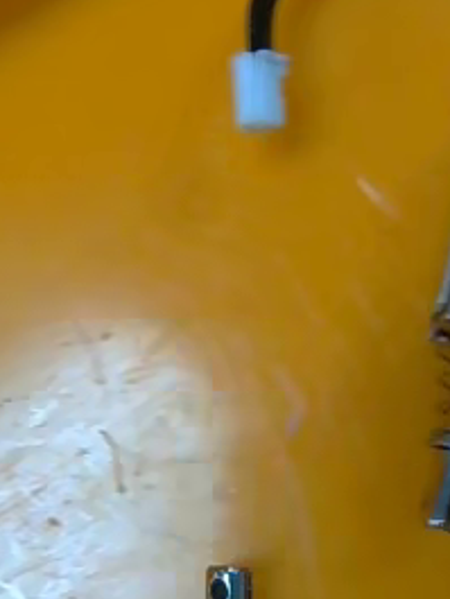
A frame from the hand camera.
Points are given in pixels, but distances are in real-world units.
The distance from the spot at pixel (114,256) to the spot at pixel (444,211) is 0.04m.
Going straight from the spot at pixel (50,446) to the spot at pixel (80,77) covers 0.05m.
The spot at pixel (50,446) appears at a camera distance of 0.11m.
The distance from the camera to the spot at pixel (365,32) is 0.12m.
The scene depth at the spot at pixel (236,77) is 0.11m.
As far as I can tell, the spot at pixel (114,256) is 0.12m from the camera.
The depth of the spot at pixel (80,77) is 0.12m.
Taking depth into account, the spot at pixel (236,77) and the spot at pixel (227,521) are 0.05m apart.
